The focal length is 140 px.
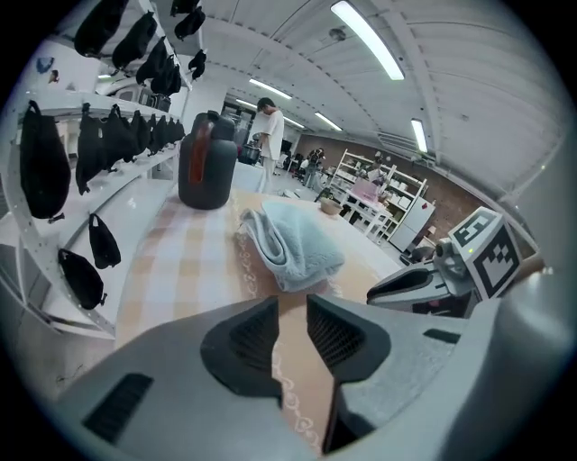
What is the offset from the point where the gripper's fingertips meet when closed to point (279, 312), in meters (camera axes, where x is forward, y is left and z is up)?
(0.062, 0.022, -0.065)

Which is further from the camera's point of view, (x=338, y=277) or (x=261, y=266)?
(x=338, y=277)

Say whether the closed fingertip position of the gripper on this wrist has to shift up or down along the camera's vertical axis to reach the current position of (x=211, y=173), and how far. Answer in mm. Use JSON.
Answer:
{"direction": "up", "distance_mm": 173}

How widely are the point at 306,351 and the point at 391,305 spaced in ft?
0.391

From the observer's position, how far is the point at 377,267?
14.35 inches

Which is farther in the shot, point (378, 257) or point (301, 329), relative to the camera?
point (378, 257)

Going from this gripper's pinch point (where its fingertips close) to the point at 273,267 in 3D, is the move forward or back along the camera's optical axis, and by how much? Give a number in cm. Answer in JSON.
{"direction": "forward", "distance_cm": 7.1}

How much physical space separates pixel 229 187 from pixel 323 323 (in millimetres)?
363

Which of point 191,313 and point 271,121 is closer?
point 191,313

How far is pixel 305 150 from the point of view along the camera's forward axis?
236.93 inches

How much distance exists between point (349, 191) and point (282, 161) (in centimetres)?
410.5

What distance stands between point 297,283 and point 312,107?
5746mm

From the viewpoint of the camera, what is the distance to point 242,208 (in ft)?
1.258

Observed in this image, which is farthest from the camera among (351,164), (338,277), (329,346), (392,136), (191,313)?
(351,164)

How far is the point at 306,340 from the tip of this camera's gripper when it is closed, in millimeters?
102

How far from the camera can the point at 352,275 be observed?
0.973 feet

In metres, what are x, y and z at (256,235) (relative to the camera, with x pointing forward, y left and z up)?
(0.215, 0.054, -0.011)

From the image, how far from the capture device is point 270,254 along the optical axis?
19.5 cm

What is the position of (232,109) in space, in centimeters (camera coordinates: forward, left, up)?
(435.3, 242.2, 500.1)

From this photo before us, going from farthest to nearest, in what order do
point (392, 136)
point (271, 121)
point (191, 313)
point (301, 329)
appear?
point (392, 136) > point (271, 121) > point (301, 329) > point (191, 313)

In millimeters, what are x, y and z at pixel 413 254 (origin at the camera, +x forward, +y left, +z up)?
(2711, -3111, -658)

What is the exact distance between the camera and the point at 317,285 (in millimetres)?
238

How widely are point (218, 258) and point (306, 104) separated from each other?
5.613 metres

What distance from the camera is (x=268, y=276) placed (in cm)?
21.9

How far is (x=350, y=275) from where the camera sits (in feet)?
0.960

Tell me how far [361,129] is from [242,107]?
4.845 metres

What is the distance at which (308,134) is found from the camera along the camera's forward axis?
582.0cm
